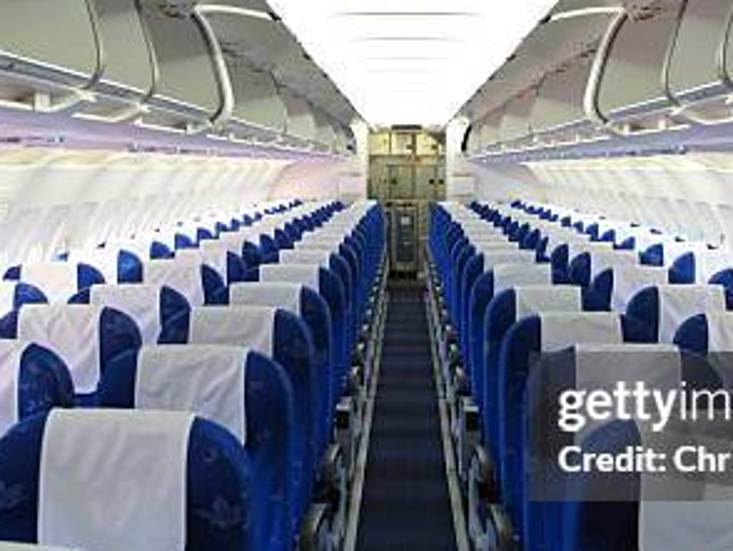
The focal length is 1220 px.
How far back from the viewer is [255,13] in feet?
22.9

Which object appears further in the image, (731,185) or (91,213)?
(91,213)

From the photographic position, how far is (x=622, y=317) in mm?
6067

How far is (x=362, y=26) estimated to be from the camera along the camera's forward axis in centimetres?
807

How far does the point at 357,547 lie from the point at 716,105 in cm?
345

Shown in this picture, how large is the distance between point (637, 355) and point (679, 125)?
283 cm

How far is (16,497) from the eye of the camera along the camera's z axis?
2.97 metres

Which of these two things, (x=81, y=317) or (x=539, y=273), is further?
(x=539, y=273)

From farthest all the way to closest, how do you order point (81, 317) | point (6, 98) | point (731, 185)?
point (731, 185)
point (81, 317)
point (6, 98)

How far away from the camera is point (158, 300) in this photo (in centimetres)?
720

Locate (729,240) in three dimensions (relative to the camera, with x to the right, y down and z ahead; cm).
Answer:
(430, -41, 1441)

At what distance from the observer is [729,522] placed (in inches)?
117

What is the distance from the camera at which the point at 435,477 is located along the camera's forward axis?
9335 millimetres

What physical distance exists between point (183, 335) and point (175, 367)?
138 cm

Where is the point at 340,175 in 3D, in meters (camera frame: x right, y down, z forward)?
(-0.58, -2.21, 27.10)

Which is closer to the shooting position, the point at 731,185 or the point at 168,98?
the point at 168,98

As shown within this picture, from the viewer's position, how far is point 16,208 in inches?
457

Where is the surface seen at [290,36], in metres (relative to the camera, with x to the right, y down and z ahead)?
(-0.52, -1.63, 8.28)

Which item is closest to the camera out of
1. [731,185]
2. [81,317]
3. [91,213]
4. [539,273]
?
[81,317]

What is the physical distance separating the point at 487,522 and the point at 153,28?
3.30 metres

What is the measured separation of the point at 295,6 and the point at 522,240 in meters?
7.97

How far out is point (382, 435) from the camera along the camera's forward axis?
36.0 feet

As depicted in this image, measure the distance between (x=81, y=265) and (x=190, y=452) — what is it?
6.93 metres
